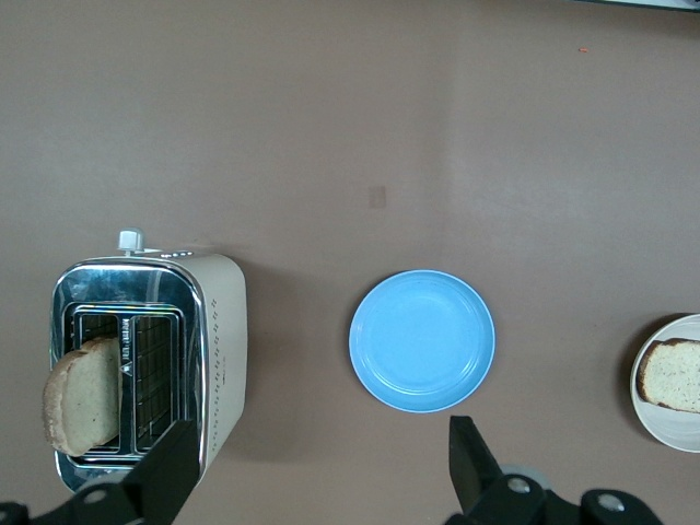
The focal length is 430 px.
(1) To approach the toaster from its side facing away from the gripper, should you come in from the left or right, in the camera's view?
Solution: left
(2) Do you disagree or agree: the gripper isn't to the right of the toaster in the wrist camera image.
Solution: disagree
